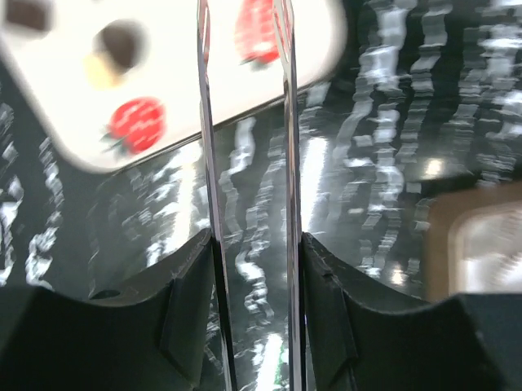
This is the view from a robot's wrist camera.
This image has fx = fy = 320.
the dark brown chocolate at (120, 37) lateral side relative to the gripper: left
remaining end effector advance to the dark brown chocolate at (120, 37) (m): 0.188
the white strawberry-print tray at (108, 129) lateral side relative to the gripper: left
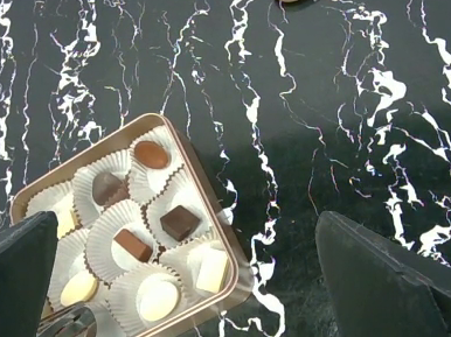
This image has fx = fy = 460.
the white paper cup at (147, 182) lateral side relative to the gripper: left
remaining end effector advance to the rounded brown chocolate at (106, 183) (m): 0.203
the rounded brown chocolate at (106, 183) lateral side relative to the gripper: left
